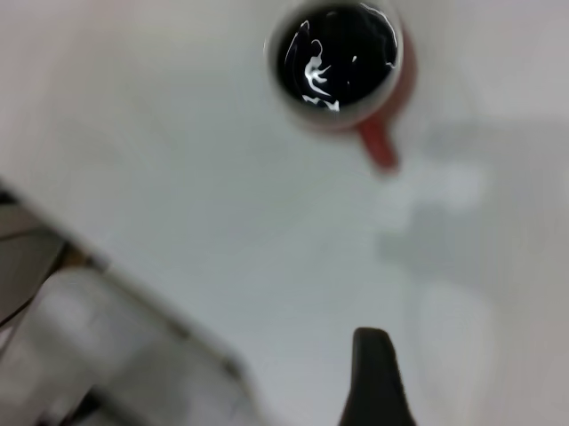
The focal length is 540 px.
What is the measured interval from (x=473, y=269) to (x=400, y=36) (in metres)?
0.178

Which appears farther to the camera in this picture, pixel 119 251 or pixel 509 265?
pixel 119 251

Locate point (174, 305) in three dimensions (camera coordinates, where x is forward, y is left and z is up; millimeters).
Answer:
(464, 90, -76)

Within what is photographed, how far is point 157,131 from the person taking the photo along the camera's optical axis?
45.4 centimetres

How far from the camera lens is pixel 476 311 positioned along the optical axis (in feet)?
1.336

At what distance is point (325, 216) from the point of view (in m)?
0.427

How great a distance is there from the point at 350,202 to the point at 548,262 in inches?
5.81

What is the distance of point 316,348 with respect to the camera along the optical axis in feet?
1.442

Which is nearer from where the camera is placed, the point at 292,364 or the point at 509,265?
the point at 509,265

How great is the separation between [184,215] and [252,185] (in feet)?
0.210

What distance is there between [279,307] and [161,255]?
0.364 ft

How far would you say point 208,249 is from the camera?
0.452 metres

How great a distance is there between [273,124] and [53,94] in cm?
19.8

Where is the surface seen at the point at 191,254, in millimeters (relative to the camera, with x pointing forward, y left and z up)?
(456, 74, -31)

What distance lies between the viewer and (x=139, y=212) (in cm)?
46.3

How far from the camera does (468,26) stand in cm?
39.1

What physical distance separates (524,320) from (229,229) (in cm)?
23.5

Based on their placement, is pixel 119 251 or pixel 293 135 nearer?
pixel 293 135

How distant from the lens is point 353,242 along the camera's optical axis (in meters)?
0.424

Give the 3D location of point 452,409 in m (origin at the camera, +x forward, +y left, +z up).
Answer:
(0.419, -0.132, -0.148)

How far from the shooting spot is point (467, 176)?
0.400 metres
